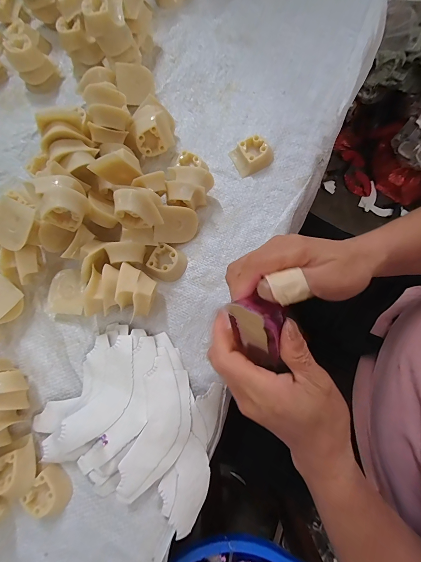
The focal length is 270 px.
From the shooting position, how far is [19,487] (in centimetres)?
24.0

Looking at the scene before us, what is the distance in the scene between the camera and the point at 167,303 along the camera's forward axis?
0.289 m

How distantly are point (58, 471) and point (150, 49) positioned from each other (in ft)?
1.670

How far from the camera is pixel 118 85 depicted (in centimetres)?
31.7

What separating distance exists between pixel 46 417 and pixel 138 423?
92 millimetres

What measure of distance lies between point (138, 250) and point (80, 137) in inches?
4.94

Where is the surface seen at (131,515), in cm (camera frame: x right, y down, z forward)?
(-7.2, 21.2, 24.4)

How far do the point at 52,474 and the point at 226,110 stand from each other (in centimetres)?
43.5

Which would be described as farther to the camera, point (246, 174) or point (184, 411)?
point (246, 174)

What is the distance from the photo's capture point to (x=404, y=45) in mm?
779

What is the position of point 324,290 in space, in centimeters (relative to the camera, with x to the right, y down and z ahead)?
(7.7, 0.6, 18.2)

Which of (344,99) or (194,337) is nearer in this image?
(194,337)

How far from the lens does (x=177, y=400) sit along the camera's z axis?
10.02 inches

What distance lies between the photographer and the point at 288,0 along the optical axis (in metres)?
0.351

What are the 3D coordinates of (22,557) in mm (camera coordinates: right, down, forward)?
(-172, 252, 246)

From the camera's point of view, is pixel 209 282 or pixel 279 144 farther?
pixel 279 144

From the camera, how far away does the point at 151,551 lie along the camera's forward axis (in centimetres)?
24.1

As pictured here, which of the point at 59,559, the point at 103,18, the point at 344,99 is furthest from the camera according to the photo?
the point at 344,99

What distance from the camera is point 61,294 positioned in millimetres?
282

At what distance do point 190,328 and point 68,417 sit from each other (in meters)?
0.142

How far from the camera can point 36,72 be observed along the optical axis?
1.092ft

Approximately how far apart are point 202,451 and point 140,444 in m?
0.060

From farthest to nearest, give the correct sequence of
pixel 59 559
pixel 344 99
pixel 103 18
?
pixel 344 99 > pixel 103 18 > pixel 59 559
